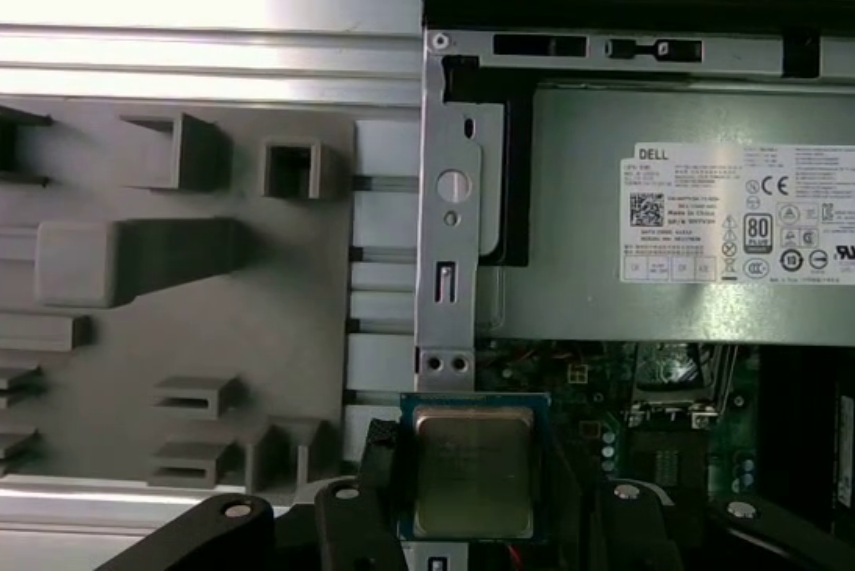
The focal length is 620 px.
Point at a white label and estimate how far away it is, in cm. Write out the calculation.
Pixel: (721, 213)
Edge pixels: (745, 282), (747, 145)
Apparent span = sqrt((747 - 745)^2 + (282 - 145)^2) = 137 px
Actual span: about 4.2 cm
Depth = focal length * actual span / apparent span = 620 * 4.2 / 137 = 19.0 cm
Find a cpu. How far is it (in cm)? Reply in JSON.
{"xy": [474, 468], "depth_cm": 15.0}
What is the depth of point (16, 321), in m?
0.33
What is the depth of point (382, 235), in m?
0.35
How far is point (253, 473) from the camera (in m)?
0.30
